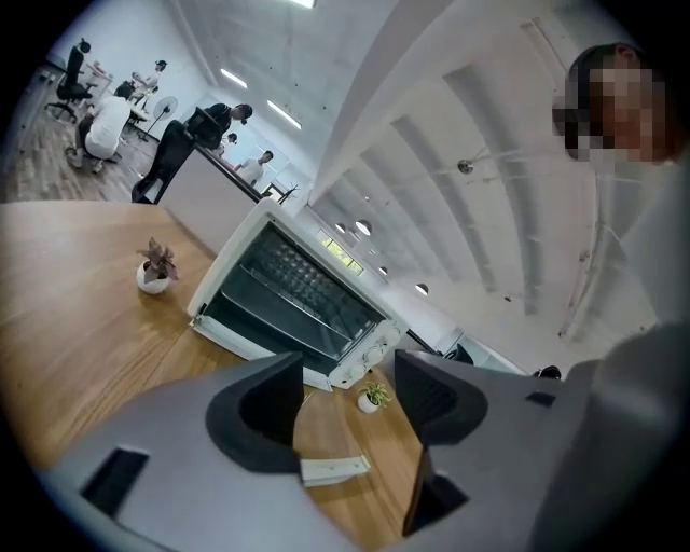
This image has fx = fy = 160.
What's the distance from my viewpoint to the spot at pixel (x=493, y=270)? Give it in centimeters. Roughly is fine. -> 340cm.
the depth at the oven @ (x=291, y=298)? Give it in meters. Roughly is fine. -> 0.51m.
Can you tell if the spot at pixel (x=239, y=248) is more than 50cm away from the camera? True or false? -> False.
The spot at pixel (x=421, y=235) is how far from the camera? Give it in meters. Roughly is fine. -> 4.60m.
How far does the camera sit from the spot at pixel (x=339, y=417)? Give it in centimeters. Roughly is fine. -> 30cm.
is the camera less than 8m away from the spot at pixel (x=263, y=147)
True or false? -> True.
